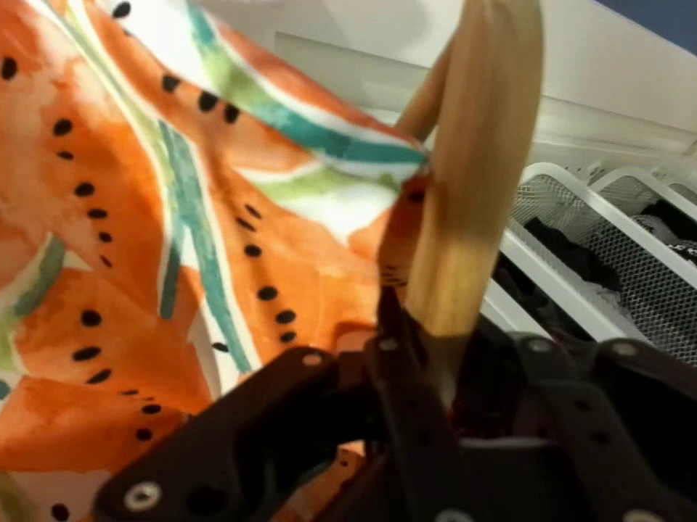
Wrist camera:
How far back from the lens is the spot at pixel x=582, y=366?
about 0.120 m
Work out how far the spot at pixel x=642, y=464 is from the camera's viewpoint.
about 0.081 m
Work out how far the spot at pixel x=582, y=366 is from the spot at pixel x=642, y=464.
about 0.040 m
